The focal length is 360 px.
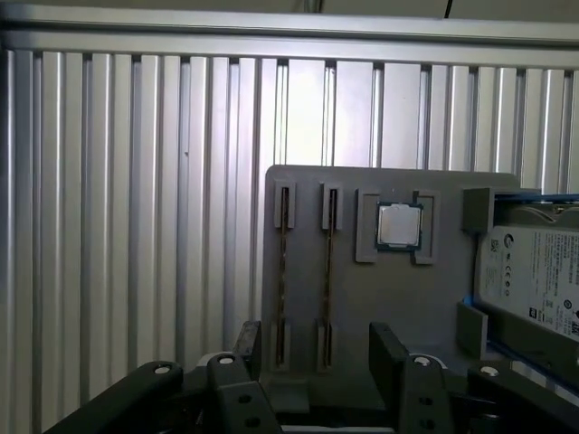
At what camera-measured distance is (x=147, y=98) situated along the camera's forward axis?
0.943 feet

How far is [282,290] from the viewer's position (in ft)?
0.939

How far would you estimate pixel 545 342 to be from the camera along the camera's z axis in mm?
209

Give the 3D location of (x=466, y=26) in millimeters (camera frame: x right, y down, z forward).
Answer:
(143, -158, 287)

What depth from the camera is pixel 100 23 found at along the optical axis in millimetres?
284

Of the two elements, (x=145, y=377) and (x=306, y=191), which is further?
(x=306, y=191)

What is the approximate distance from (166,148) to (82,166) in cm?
7.0

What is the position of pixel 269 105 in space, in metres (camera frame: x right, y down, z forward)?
(-0.017, -0.093, 0.289)

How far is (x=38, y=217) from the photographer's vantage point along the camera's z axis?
29.1 centimetres

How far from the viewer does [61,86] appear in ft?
0.941

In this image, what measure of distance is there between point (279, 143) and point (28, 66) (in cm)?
21.2

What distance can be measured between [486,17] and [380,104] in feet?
0.373

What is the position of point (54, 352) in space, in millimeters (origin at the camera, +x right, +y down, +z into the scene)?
(-196, 109, 294)

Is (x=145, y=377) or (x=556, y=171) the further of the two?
(x=556, y=171)

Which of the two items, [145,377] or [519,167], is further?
[519,167]

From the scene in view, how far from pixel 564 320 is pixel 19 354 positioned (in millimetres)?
393

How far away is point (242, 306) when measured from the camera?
29.4 centimetres

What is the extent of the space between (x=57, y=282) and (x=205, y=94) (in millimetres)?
197

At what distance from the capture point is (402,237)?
276 millimetres

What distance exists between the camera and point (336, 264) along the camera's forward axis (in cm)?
28.7

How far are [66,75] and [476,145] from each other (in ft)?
1.110
